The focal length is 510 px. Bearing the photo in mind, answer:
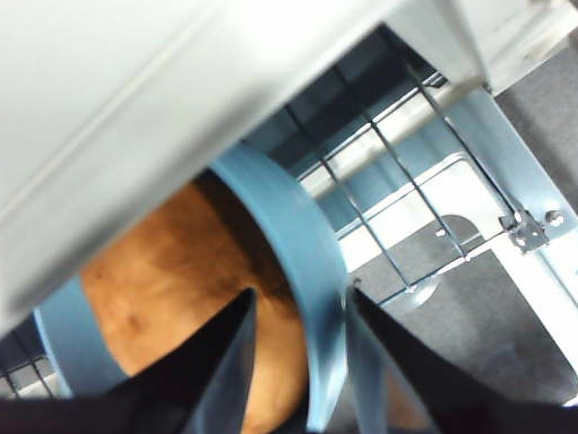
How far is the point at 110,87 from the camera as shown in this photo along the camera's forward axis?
0.232ft

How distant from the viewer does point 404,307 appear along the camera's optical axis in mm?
265

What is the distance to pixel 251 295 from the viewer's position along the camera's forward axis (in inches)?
4.84

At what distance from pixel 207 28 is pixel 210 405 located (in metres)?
0.06

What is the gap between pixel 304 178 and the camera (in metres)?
0.23

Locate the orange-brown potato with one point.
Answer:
(172, 310)

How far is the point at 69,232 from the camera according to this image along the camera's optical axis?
8.0 cm

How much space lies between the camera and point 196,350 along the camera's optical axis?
96mm

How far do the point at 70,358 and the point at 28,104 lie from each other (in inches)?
4.88

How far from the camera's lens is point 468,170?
20.7 centimetres

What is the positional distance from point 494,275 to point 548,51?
12.0 cm

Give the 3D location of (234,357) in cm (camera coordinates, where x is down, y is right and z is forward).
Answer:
(2.7, -1.1, 10.1)

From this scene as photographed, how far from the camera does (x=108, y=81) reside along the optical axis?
0.07 metres

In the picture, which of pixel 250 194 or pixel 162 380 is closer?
pixel 162 380

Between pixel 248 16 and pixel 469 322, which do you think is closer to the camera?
pixel 248 16

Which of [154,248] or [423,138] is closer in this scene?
[154,248]

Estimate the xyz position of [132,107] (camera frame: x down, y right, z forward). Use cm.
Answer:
(-1.5, -2.1, 7.0)

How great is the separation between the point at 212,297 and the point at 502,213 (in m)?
0.13
